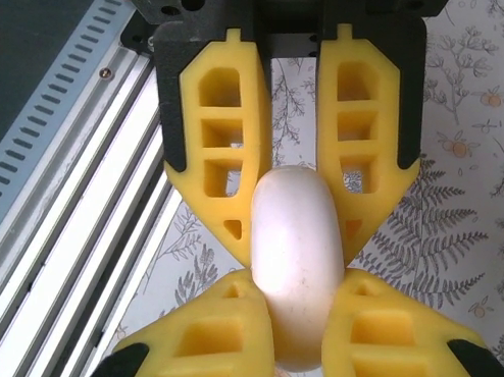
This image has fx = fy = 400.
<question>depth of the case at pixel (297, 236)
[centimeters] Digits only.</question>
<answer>8.3</answer>
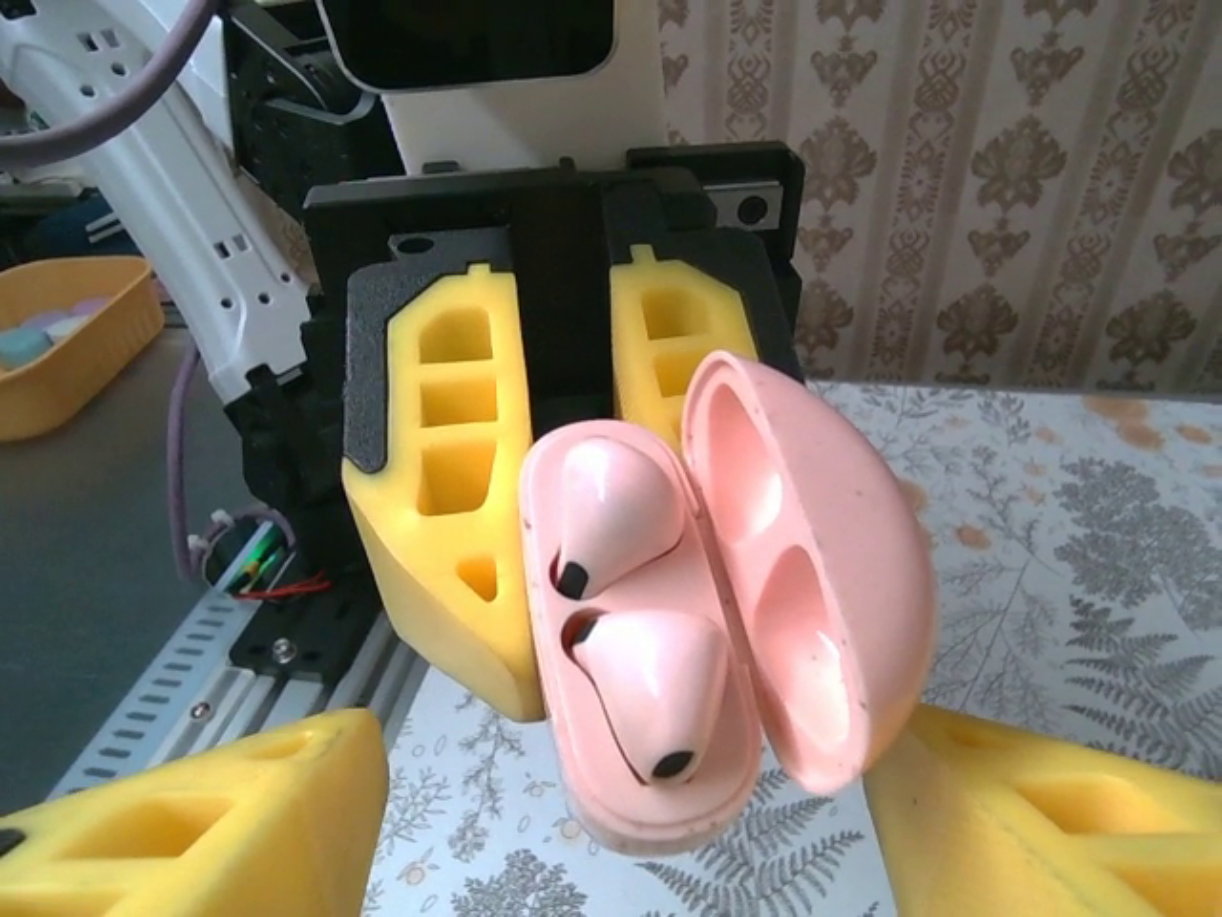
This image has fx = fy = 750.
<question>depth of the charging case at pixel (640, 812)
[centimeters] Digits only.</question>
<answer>7.0</answer>
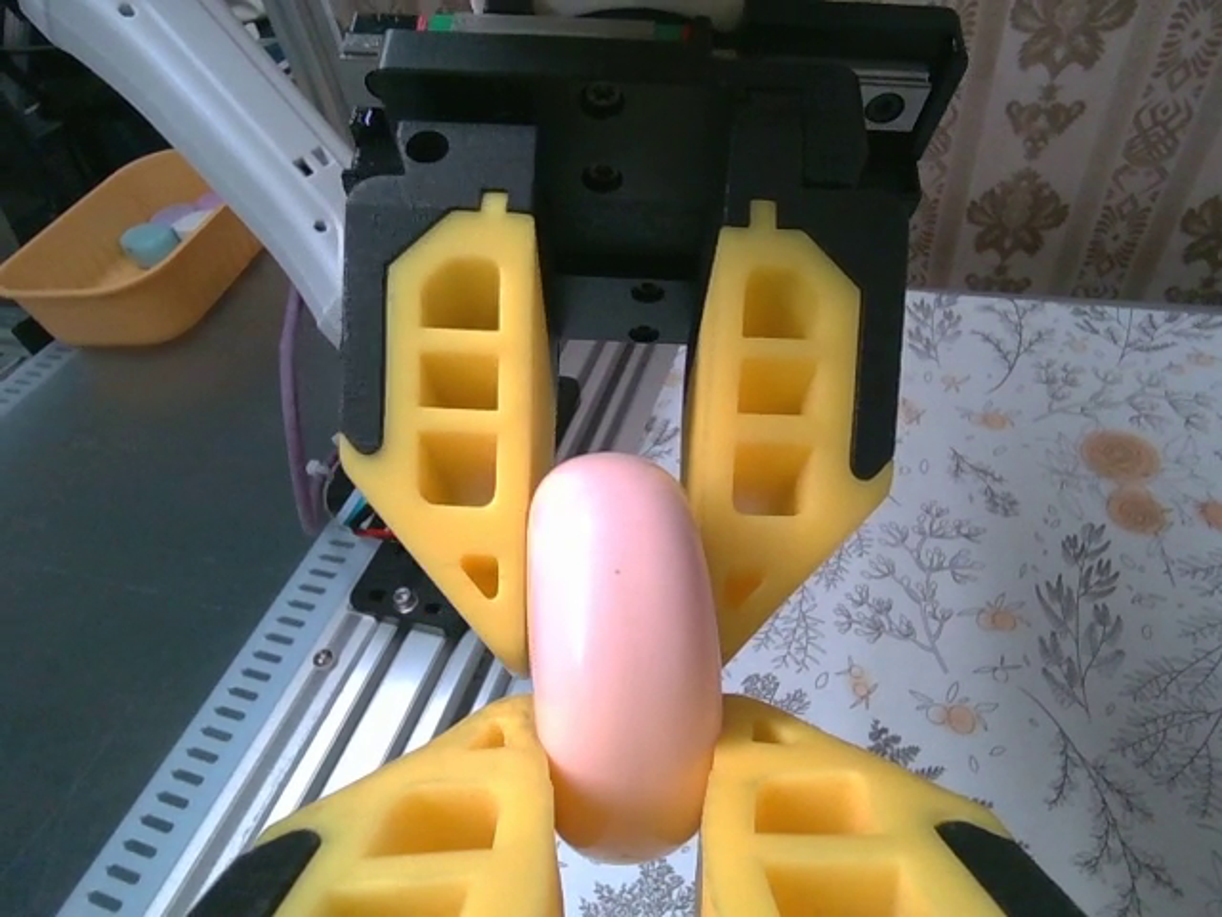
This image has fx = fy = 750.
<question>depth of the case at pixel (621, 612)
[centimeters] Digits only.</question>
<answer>7.8</answer>
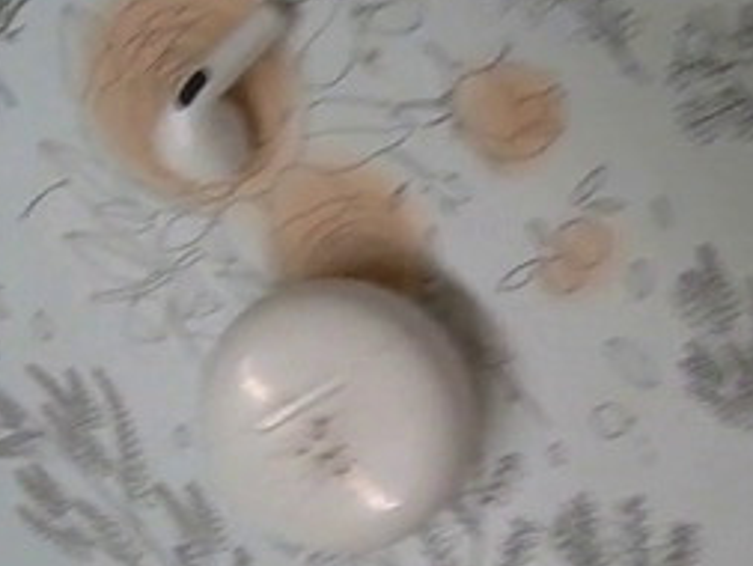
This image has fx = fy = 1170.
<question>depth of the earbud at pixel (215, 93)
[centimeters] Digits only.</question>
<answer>19.6</answer>
